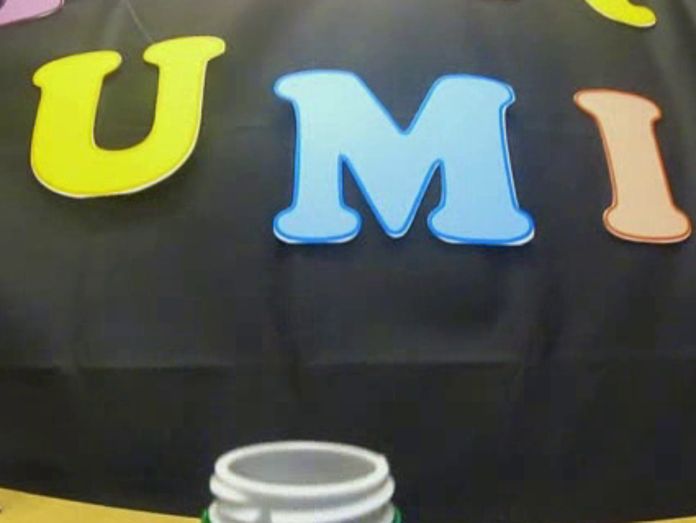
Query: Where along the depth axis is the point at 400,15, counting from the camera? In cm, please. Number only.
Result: 80.5
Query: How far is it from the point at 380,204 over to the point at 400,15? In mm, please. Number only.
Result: 394
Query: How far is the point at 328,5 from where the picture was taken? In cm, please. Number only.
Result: 81.3
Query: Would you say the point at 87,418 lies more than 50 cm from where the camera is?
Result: yep
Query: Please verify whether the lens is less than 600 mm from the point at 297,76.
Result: nope
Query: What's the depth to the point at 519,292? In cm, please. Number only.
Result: 70.6
